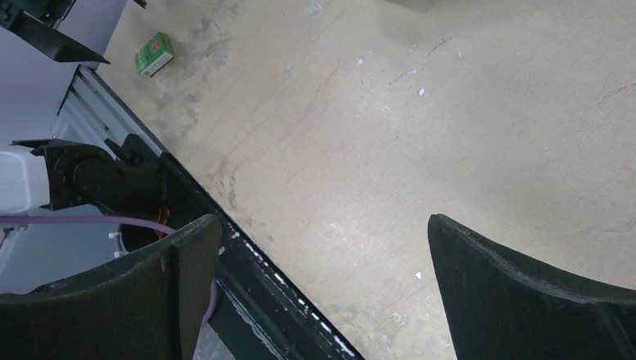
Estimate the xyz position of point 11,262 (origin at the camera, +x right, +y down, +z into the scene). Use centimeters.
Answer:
(-57.8, 15.6, 67.5)

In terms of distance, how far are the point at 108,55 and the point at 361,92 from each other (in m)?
0.446

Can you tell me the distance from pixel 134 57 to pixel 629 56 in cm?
58.2

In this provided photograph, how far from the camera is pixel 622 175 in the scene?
24.6 centimetres

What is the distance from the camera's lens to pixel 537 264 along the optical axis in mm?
89

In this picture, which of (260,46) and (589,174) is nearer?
(589,174)

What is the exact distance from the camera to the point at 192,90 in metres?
0.468

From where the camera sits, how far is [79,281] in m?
0.081

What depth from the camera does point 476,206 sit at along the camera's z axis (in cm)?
29.3

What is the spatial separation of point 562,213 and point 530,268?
222 mm

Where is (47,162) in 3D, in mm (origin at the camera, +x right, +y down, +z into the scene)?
(-255, -16, 338)

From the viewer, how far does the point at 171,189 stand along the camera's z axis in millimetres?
462

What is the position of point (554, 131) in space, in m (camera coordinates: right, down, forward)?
(0.184, -0.038, 0.268)

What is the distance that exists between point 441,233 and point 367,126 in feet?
0.737

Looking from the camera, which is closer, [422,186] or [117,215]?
[422,186]

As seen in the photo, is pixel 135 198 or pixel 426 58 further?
pixel 135 198

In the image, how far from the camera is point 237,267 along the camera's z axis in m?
0.408

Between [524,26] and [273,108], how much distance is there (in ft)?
0.830

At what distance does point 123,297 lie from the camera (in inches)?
3.15

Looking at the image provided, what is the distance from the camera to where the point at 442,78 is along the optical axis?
1.027 ft

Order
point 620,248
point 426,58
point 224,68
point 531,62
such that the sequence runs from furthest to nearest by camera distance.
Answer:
point 224,68, point 426,58, point 531,62, point 620,248

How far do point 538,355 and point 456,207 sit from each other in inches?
9.48

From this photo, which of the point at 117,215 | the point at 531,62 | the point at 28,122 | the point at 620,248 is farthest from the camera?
the point at 28,122
